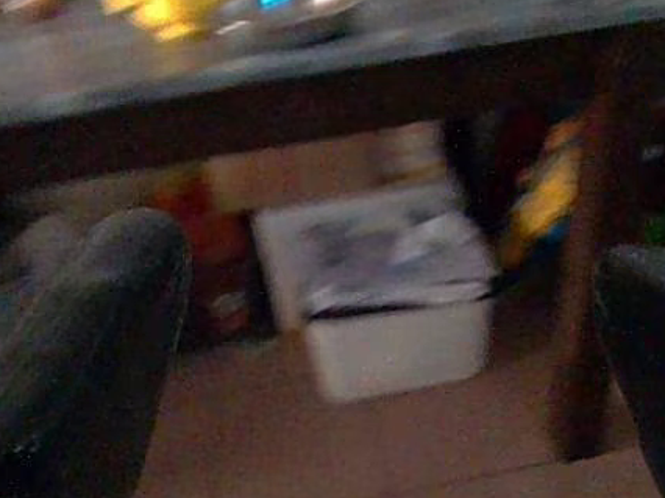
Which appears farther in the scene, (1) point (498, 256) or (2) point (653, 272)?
(1) point (498, 256)

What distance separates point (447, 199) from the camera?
111.9 cm

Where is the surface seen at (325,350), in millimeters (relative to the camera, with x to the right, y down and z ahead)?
(-12, 165, 1053)

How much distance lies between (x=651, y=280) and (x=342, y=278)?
929mm

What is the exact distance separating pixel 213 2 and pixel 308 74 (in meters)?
0.152

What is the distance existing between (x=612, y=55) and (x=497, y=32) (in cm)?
13.9

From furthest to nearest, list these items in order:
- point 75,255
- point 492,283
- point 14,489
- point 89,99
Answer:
point 492,283, point 89,99, point 75,255, point 14,489

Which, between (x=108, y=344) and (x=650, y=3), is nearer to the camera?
(x=108, y=344)

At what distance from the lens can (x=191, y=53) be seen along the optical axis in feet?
1.944

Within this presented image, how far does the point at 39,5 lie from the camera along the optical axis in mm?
806

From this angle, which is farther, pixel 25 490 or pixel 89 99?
pixel 89 99

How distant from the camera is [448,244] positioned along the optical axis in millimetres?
1035

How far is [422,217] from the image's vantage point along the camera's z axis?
1.115m

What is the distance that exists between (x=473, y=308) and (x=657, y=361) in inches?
37.80

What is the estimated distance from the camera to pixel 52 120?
54.9cm

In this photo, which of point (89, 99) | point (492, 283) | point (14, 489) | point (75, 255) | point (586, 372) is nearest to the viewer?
point (14, 489)

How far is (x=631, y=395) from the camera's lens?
9.0 centimetres

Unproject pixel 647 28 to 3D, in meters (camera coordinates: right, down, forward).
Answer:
(0.299, -0.209, 0.582)

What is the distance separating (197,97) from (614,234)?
0.501 m

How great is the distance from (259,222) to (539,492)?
62.8 cm

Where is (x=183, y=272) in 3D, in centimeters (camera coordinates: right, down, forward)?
(-2.3, 0.3, 9.8)

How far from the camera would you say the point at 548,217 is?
3.405 ft

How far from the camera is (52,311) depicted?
2.81 inches
